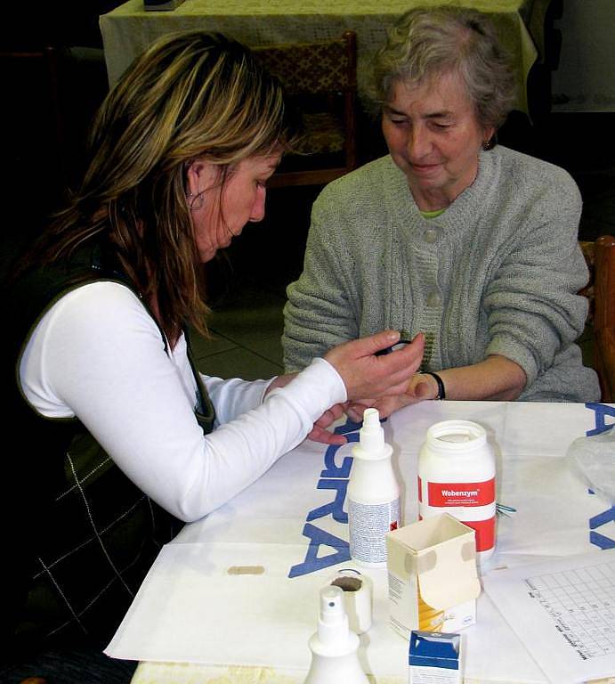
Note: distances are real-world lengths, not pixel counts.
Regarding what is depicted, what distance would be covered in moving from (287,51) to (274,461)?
222cm

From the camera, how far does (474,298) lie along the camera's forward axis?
70.5 inches

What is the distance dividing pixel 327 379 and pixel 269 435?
13 centimetres

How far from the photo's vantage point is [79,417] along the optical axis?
117 centimetres

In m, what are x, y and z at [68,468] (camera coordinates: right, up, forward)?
(-0.32, -0.17, 1.23)

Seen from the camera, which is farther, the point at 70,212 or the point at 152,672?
the point at 70,212

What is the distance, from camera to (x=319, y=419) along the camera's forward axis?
4.65 ft

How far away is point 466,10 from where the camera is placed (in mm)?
1775

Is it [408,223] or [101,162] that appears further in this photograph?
[408,223]

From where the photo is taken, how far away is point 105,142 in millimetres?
1226

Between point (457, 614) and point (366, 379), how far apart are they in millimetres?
483

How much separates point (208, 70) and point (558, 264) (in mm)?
832

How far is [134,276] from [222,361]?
2.13 metres

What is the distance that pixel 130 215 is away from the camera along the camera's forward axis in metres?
1.24

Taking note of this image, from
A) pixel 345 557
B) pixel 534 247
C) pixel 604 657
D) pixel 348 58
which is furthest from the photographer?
pixel 348 58

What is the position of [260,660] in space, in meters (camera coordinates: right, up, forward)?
(-0.05, -0.32, 0.93)

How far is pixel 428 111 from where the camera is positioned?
67.9 inches

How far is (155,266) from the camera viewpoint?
1256 mm

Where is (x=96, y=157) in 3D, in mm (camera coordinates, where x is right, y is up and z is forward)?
(-282, 247, 1239)

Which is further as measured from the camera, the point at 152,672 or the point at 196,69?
the point at 196,69

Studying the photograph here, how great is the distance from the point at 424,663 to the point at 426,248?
113cm

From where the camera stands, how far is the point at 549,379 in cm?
181

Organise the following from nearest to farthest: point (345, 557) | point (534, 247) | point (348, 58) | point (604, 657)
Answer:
1. point (604, 657)
2. point (345, 557)
3. point (534, 247)
4. point (348, 58)
